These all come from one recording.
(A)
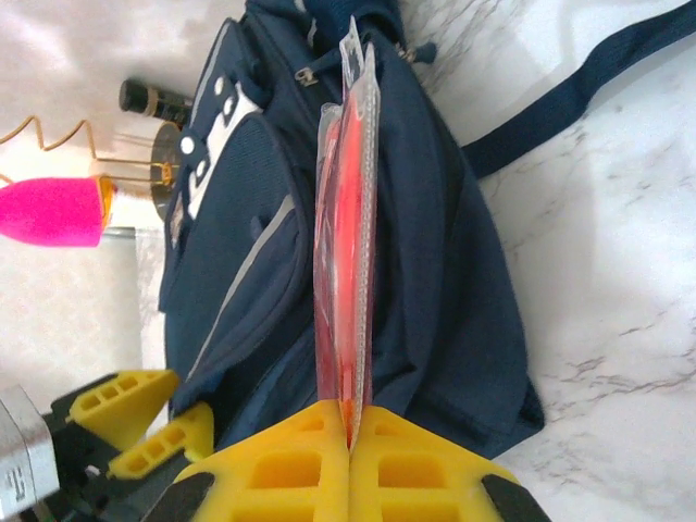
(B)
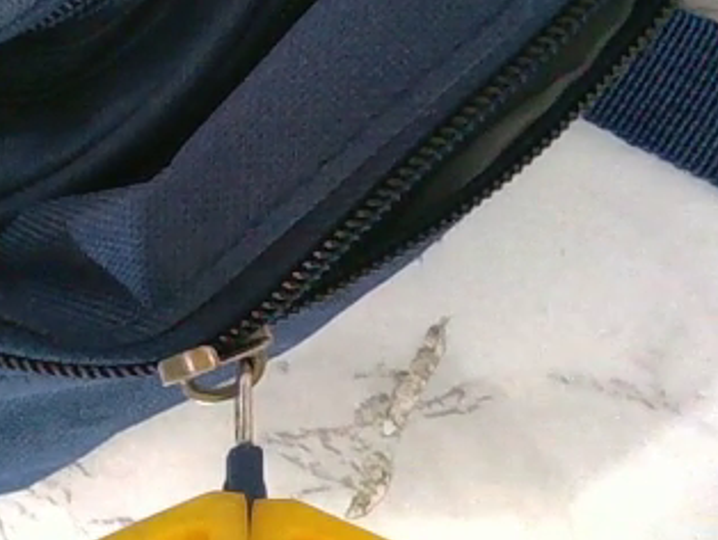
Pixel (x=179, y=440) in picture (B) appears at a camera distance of 6.3 inches.
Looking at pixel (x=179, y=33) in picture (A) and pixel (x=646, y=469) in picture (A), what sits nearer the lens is pixel (x=646, y=469) in picture (A).
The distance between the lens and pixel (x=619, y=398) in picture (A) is 7.9 inches.
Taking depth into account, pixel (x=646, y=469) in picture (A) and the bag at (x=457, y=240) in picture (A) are 5.3 inches apart.
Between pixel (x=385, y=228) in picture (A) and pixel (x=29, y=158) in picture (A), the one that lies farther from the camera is pixel (x=29, y=158) in picture (A).
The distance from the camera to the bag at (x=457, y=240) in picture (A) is 8.8 inches.
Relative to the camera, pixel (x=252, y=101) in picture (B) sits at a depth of 3.8 inches.
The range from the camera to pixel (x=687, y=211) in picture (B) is 5.6 inches.
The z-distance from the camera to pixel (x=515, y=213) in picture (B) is 5.9 inches.
